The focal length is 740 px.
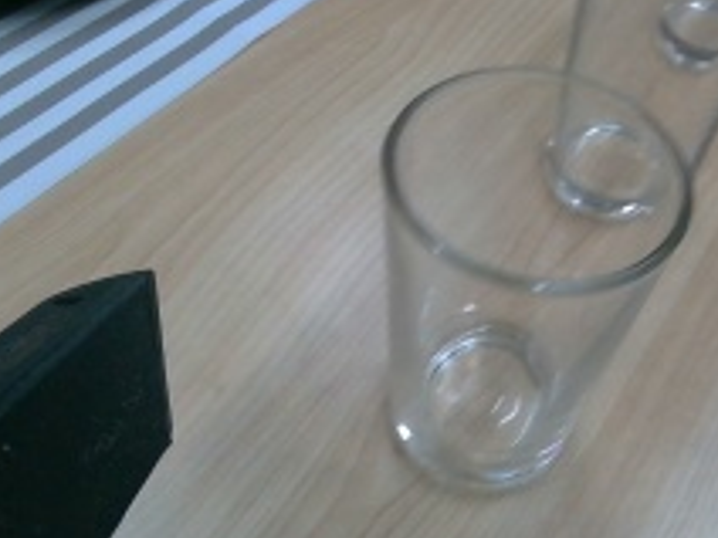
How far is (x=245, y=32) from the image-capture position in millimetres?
357

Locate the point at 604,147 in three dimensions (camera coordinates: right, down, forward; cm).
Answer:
(5.9, -2.9, 17.0)

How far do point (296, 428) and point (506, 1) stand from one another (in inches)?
9.72

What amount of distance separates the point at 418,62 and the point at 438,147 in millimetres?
182

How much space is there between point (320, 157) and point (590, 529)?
6.97 inches

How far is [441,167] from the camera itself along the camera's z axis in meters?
0.178

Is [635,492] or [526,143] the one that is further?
[635,492]

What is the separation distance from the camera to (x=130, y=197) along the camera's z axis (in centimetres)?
29.5

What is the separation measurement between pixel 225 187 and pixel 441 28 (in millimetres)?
139

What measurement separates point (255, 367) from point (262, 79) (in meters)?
0.146

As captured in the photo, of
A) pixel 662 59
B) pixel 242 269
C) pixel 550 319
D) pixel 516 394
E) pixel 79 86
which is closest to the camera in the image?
pixel 550 319

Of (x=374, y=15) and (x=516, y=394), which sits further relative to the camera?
(x=374, y=15)

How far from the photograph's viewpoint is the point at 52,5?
0.372m

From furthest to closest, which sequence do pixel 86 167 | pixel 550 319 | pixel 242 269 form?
pixel 86 167
pixel 242 269
pixel 550 319

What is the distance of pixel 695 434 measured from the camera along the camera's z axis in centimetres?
22.7

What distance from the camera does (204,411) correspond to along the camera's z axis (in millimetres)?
240

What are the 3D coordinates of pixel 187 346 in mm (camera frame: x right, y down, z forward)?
(-57, 26, 254)

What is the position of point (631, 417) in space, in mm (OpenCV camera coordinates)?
(89, 49, 232)

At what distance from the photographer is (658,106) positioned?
0.740 feet

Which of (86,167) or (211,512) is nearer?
(211,512)

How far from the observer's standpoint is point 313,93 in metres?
0.330

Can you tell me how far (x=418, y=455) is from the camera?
0.219m
